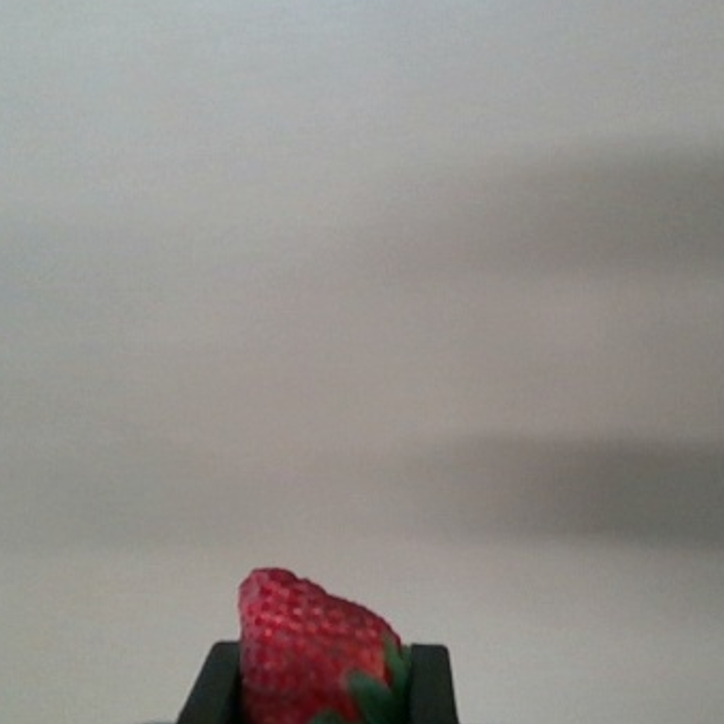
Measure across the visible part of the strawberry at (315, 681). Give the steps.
Physical size ≈ 2.9 cm
Edge pixels: (243, 681), (408, 681)
Apparent size = 408 − 243 = 165 px
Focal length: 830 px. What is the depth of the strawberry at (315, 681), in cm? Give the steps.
Distance = focal length × physical size ÷ apparent size = 830 × 2.9 ÷ 165 = 14.6 cm
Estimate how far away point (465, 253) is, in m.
0.244
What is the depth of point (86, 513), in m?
0.306
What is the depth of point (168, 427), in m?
0.286
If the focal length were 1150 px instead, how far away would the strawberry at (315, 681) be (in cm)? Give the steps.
Distance = focal length × physical size ÷ apparent size = 1150 × 2.9 ÷ 165 = 20.2 cm
